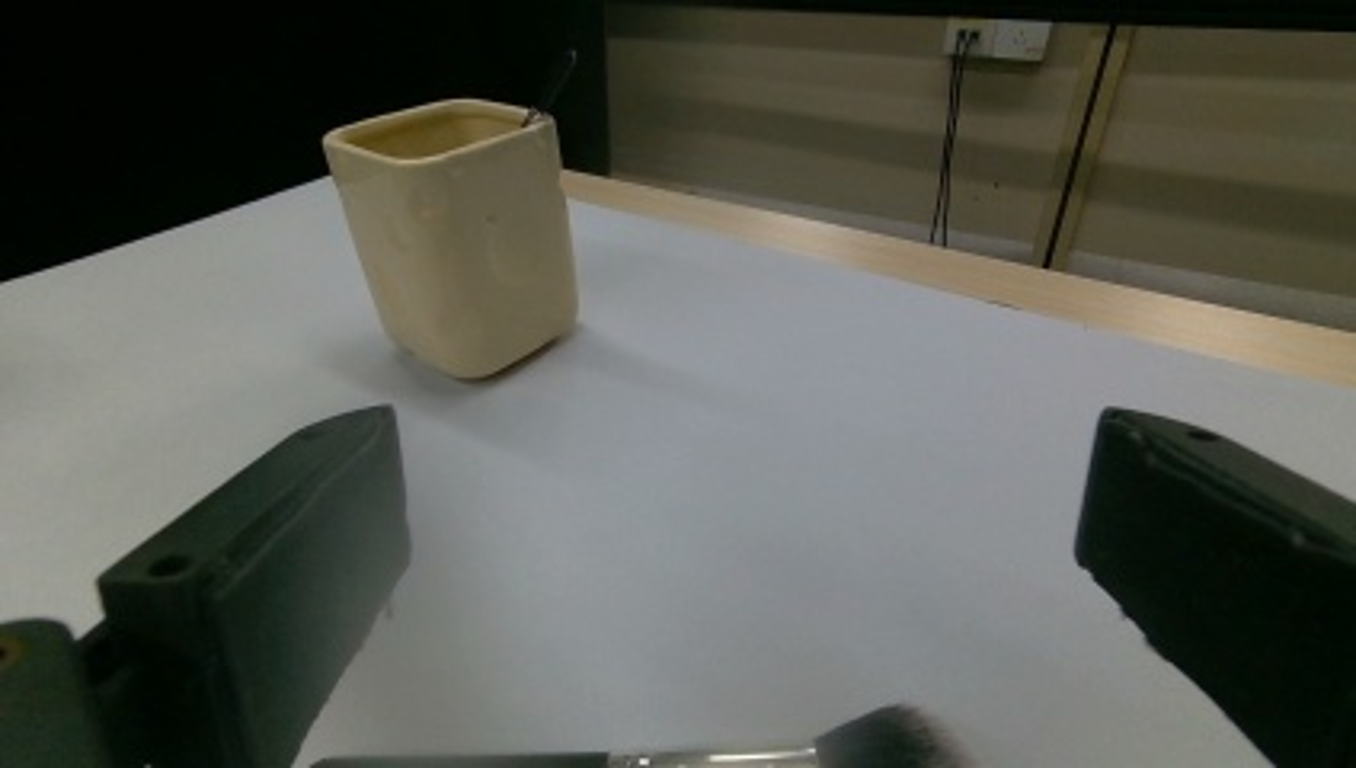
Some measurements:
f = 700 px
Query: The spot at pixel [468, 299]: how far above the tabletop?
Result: Approximately 4.6 cm.
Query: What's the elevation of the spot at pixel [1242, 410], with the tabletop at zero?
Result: Approximately 0.0 cm.
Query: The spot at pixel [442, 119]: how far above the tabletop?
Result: Approximately 10.0 cm.
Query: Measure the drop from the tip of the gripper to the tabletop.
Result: Approximately 11.6 cm.
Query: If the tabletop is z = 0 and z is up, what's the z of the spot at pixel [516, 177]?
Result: Approximately 9.0 cm.
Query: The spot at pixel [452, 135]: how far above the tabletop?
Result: Approximately 9.2 cm.
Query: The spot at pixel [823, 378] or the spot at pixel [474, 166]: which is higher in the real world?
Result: The spot at pixel [474, 166].
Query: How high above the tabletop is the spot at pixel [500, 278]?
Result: Approximately 5.0 cm.
